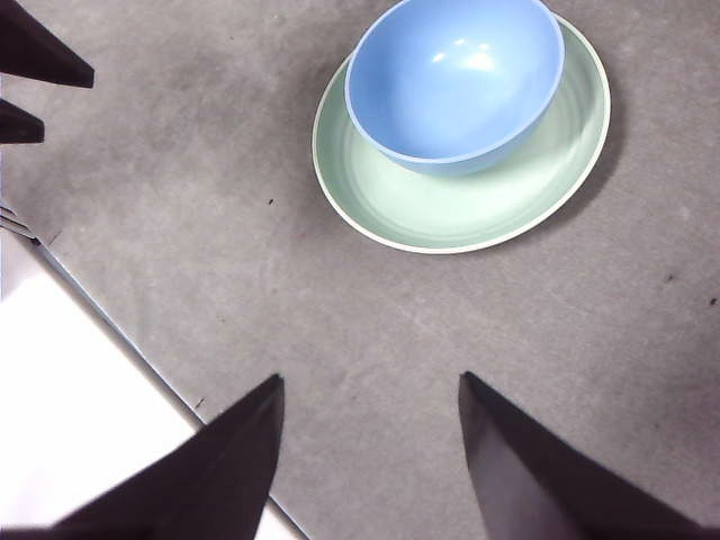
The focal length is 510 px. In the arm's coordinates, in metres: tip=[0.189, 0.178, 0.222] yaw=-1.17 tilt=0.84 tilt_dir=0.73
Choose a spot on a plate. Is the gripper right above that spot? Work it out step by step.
Plate: at (450, 207)
Going straight down, the gripper lands at: (483, 447)
Offset right in the picture ≈ -0.008 m
Offset up in the picture ≈ 0.153 m
Picture right, in the arm's axes = (cos(yaw), sin(yaw)) = (cos(-1.17), sin(-1.17)) = (0.390, -0.921)
Picture up, in the arm's axes = (-sin(yaw), cos(yaw)) = (0.921, 0.390)
Move = offset right * picture right + offset up * picture up = -0.008 * (0.390, -0.921) + 0.153 * (0.921, 0.390) = (0.138, 0.067) m
Target = tip + move = (0.189, 0.178) + (0.138, 0.067) = (0.327, 0.245) m
Distance to move = sqrt(0.138^2 + 0.067^2) = 0.153 m
Lined up (within 0.02 m)? 0.153 >= 0.02, so no
